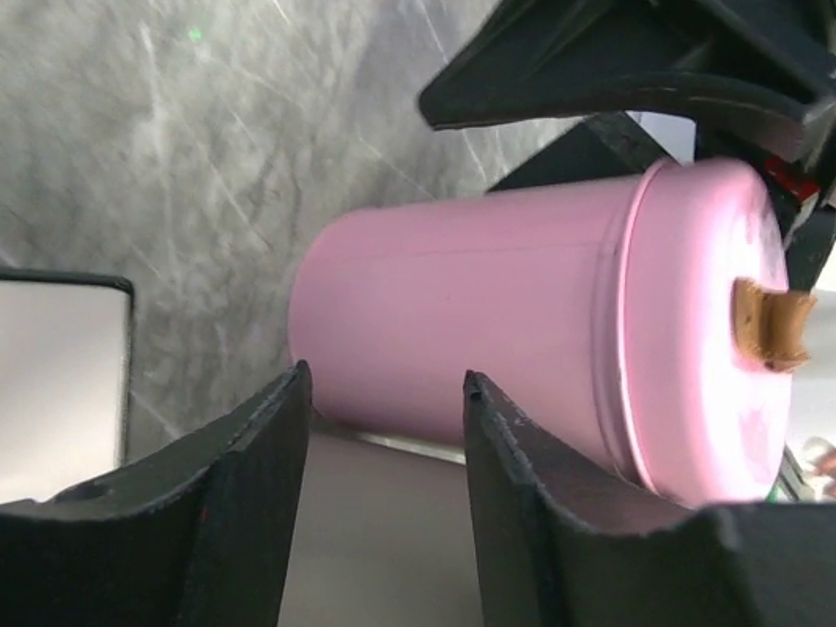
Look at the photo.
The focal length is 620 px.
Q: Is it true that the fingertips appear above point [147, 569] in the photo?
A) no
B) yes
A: B)
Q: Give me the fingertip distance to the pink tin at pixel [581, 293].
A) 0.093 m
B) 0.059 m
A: B)
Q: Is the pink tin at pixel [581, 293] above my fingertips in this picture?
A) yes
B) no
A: A)
